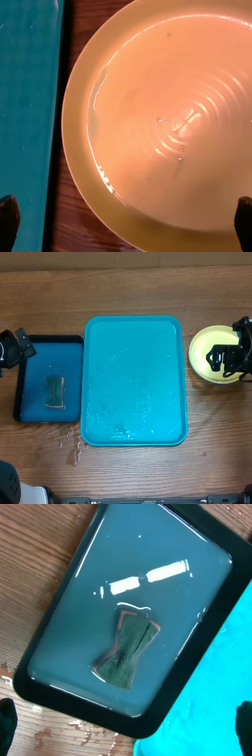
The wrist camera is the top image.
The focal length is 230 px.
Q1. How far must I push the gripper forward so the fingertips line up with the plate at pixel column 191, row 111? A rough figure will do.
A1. Estimated 3 in.

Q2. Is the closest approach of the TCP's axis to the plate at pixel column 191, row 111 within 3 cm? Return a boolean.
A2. false

